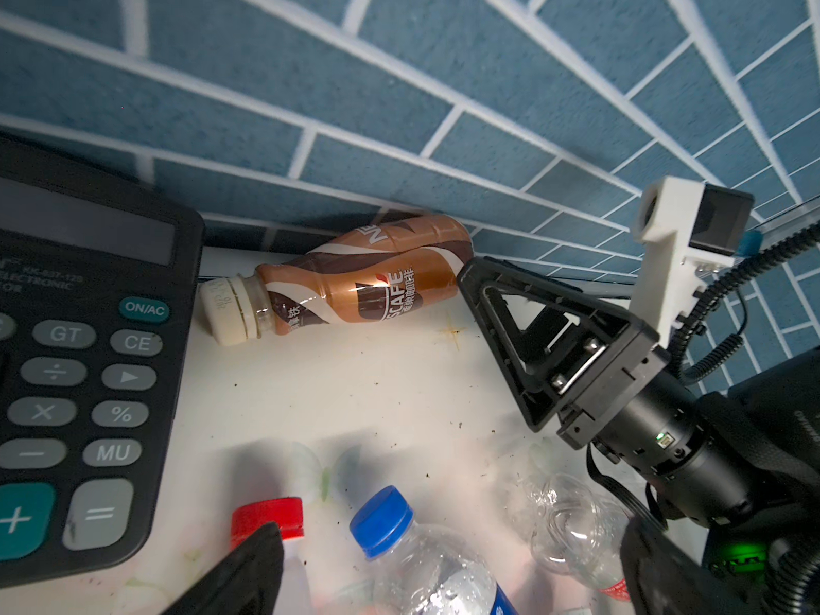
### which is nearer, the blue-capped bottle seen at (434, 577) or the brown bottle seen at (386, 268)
The blue-capped bottle

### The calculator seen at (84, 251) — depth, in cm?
Approx. 14.6 cm

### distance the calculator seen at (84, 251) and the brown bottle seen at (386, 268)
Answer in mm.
Approx. 132 mm

